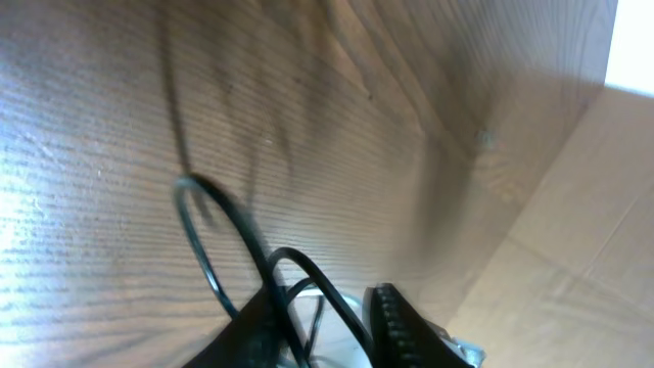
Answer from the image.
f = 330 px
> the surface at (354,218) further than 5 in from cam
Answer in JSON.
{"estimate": true}
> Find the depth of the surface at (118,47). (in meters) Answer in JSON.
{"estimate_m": 0.116}
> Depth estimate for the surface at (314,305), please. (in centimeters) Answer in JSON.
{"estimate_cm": 30.8}
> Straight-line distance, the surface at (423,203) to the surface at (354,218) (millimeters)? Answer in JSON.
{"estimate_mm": 121}
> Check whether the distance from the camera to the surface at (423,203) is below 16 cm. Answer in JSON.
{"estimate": false}
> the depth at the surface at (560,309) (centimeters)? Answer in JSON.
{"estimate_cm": 72.8}
